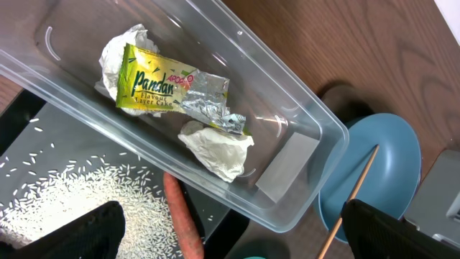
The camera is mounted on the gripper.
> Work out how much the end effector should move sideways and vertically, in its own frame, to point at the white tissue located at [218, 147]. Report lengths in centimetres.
left 1.5 cm / down 6.0 cm
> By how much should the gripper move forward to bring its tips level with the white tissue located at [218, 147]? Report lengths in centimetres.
15.6 cm
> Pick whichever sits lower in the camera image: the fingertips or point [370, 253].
point [370, 253]
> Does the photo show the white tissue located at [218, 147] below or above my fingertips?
above
